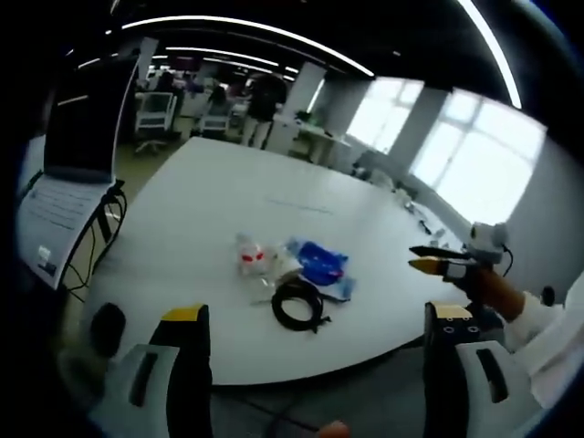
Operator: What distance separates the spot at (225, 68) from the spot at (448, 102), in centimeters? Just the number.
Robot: 370.1
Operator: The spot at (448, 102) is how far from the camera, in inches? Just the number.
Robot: 80.5
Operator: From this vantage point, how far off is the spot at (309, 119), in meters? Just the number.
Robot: 3.367
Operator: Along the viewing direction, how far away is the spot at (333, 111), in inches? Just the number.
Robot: 195.7
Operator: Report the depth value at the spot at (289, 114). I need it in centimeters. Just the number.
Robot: 505.8
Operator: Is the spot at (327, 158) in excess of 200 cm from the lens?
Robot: Yes.
